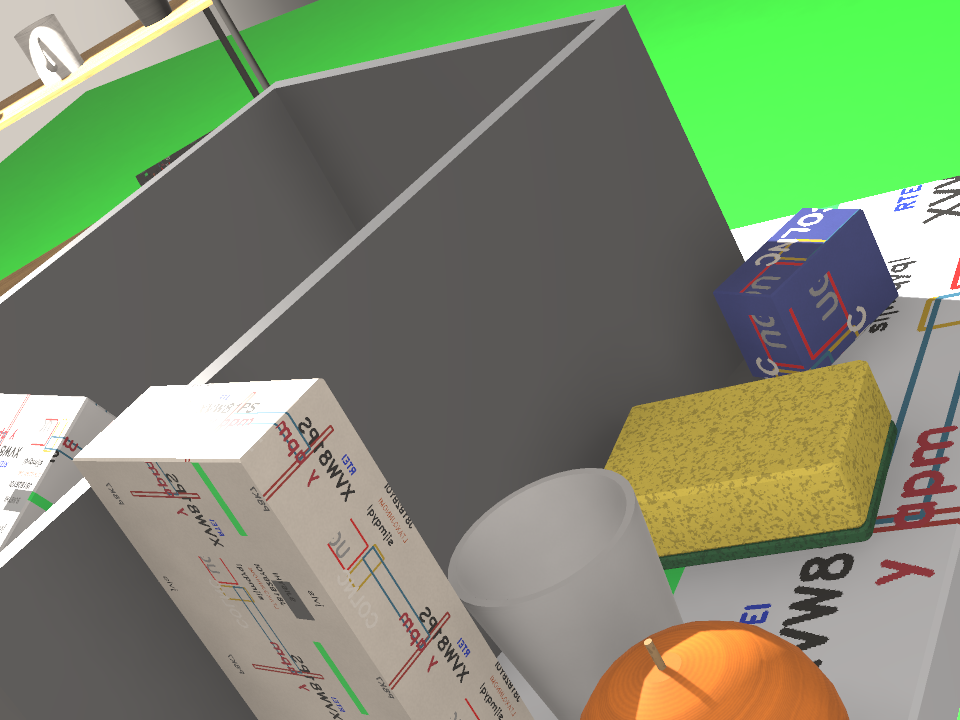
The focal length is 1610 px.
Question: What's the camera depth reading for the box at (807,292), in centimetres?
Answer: 69.0 centimetres

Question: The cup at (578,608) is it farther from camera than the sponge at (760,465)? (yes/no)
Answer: No

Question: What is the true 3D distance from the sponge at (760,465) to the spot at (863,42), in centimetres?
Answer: 266.8 centimetres

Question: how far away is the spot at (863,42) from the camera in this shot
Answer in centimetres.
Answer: 310.5 centimetres

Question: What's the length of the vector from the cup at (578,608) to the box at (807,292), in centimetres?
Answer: 24.2 centimetres

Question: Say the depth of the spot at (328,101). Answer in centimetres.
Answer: 84.7 centimetres

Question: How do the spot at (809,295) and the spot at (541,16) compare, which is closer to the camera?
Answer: The spot at (809,295)

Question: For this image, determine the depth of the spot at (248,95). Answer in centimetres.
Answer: 523.8 centimetres

